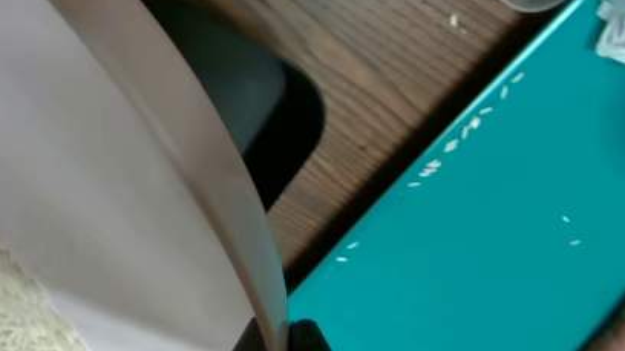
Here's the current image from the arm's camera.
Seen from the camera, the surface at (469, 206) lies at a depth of 0.28 m.
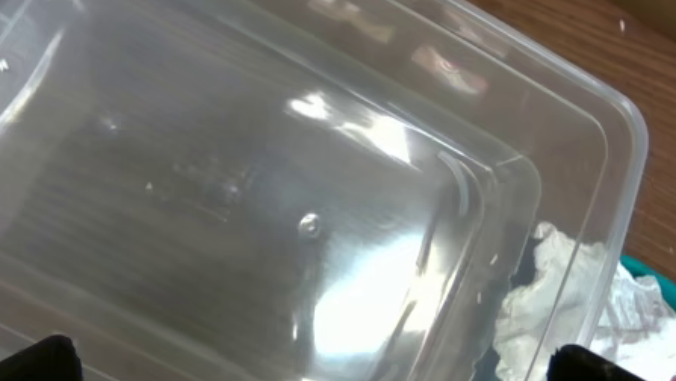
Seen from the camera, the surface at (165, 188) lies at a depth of 0.26 m.
